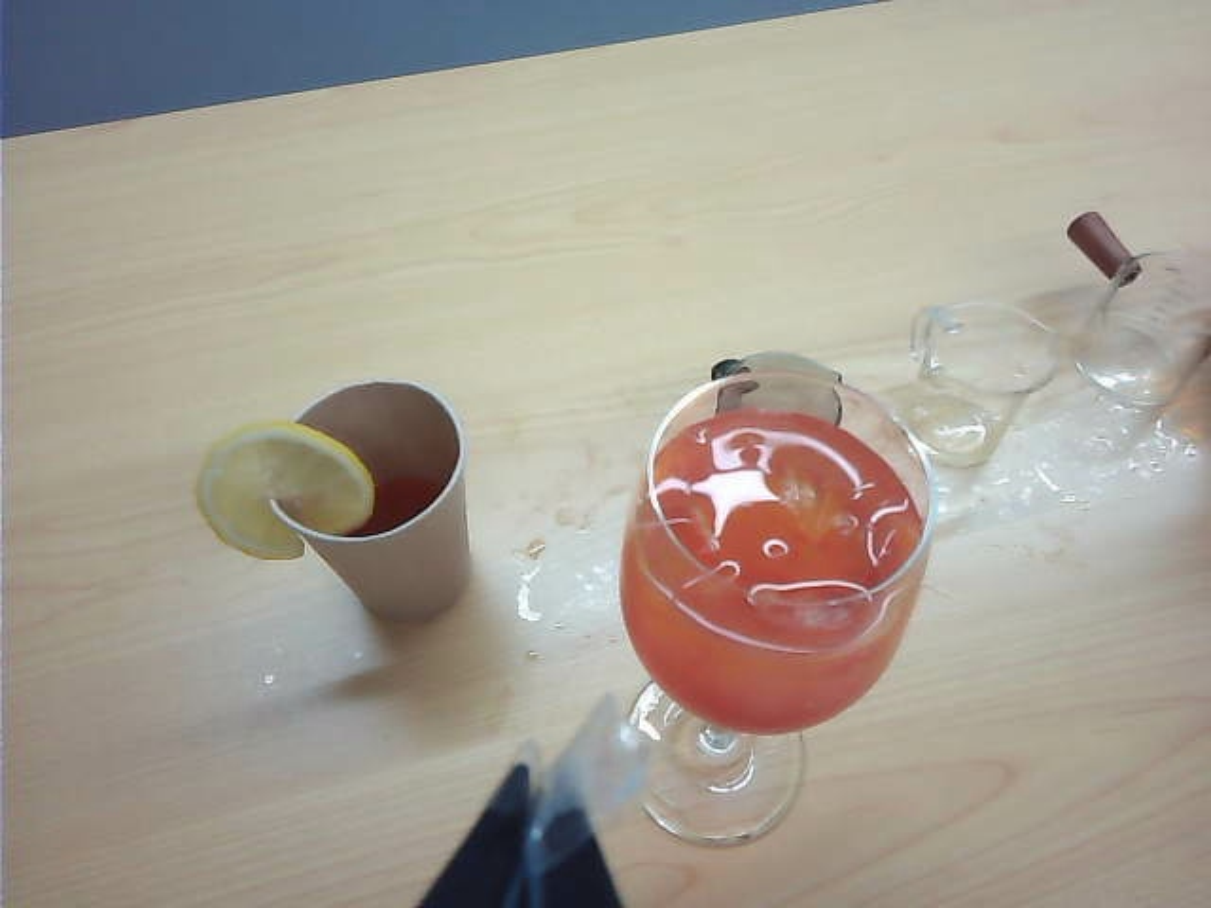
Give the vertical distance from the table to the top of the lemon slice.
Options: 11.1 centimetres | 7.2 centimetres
11.1 centimetres
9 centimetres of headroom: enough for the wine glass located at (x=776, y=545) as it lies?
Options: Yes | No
No
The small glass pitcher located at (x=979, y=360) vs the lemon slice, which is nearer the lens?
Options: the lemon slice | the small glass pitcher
the lemon slice
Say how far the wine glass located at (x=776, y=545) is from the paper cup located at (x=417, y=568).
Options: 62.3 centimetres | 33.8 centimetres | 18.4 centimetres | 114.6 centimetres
18.4 centimetres
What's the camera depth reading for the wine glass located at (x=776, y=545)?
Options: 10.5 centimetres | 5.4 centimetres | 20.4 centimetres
20.4 centimetres
